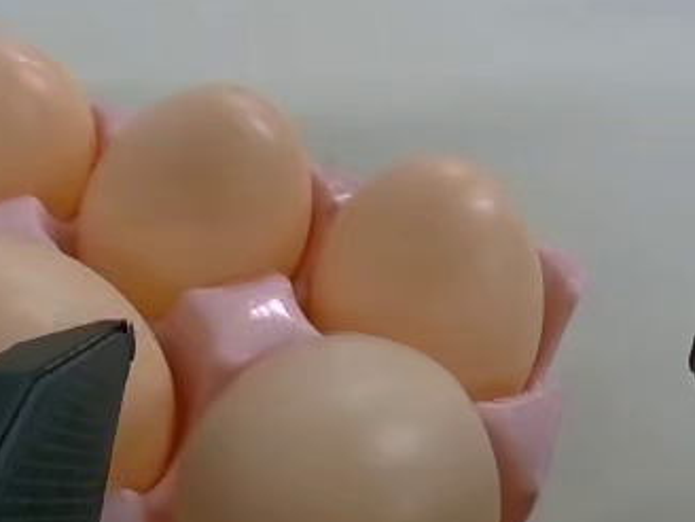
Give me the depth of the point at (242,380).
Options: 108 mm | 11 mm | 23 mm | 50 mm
108 mm
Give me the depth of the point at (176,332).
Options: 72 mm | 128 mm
128 mm
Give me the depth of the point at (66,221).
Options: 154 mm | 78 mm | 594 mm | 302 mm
154 mm
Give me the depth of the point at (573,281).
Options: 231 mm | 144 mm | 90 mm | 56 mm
144 mm
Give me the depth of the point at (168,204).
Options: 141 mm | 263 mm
141 mm
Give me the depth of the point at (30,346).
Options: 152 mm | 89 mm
89 mm
